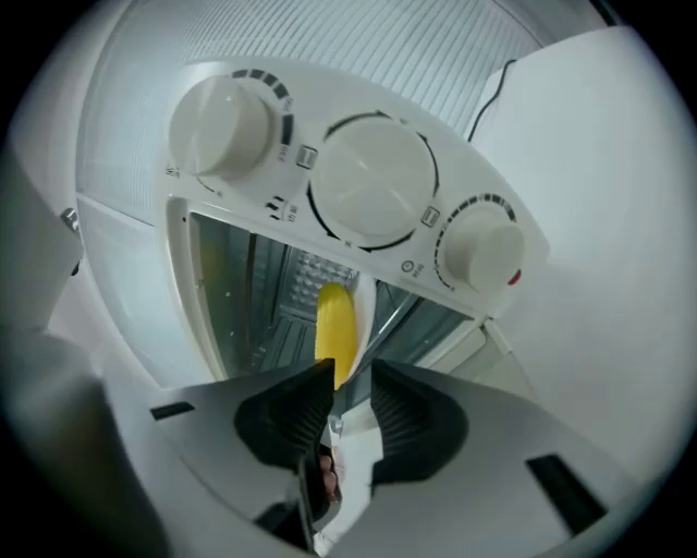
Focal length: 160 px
How far off is the spot at pixel (x=211, y=330) from whoever took this picture in centimeters? Roughly is fine. Answer in a sentence.
The camera depth at the spot at pixel (x=211, y=330) is 14 centimeters.

How far off is the spot at pixel (x=390, y=266) from whoever took this picture in centimeters? Roughly is fine. Answer in a sentence.
The camera depth at the spot at pixel (x=390, y=266) is 8 centimeters.

How far off is the spot at pixel (x=423, y=223) from whoever took this picture in centimeters? Roughly is fine. Answer in a sentence.
The camera depth at the spot at pixel (x=423, y=223) is 7 centimeters.

How far off is the spot at pixel (x=467, y=235) from whoever took this picture in centimeters? Roughly is fine. Answer in a sentence.
The camera depth at the spot at pixel (x=467, y=235) is 6 centimeters.

How far off is the spot at pixel (x=220, y=300) from whoever took this picture in centimeters? Roughly is fine. Answer in a sentence.
The camera depth at the spot at pixel (x=220, y=300) is 15 centimeters.

How far off is the spot at pixel (x=255, y=242) from whoever took this picture in centimeters? Roughly is fine. Answer in a sentence.
The camera depth at the spot at pixel (x=255, y=242) is 15 centimeters.

Tell me the distance between the camera and the spot at pixel (x=217, y=312). Use centimeters. Roughly is fine. Answer in a sentence.
In camera coordinates, the spot at pixel (x=217, y=312) has a depth of 15 centimeters.

